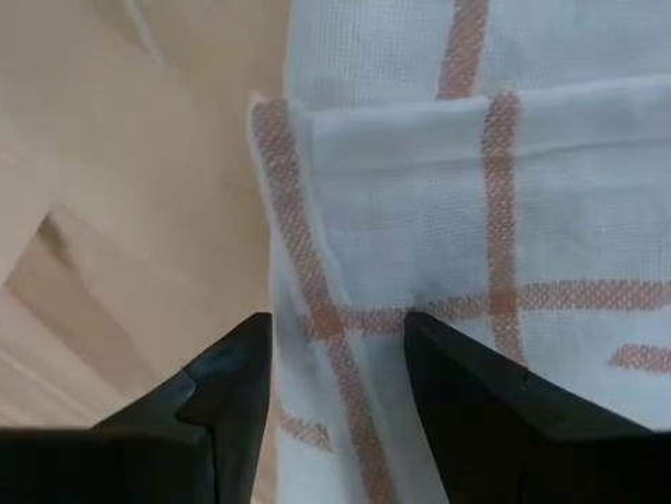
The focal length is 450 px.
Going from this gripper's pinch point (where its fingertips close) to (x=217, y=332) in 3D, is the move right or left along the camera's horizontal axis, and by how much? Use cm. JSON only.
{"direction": "left", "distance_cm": 3.4}

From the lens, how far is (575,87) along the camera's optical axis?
0.319 ft

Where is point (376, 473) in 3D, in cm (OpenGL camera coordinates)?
(1.0, -5.7, -11.8)

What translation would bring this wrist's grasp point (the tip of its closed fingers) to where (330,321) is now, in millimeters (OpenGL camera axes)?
(-4, 2, 3)

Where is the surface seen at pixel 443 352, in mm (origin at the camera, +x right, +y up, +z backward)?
(19, -18, -83)

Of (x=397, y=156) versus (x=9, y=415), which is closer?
(x=397, y=156)

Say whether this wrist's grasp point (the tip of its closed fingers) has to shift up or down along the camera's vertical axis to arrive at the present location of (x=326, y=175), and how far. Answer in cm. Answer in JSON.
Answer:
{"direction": "up", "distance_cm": 3.5}

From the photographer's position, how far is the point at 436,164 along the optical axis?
100 millimetres

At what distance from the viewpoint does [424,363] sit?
9.3 cm

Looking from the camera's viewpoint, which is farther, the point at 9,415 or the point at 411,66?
the point at 9,415

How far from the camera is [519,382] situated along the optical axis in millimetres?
70

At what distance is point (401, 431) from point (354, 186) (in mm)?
62

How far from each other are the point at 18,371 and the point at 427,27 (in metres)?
0.137

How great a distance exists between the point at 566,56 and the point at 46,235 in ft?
0.422

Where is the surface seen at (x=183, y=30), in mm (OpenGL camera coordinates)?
(-35, 51, -102)

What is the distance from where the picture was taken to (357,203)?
102 millimetres

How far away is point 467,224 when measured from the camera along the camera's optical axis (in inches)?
4.07

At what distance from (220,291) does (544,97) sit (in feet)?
0.288

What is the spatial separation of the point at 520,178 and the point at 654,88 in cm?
3.1

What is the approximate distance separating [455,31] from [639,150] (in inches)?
1.87

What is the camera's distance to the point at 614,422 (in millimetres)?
61

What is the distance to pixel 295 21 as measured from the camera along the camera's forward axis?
97 millimetres

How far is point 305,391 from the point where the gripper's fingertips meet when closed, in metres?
0.019

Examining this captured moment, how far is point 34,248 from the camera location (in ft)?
0.370
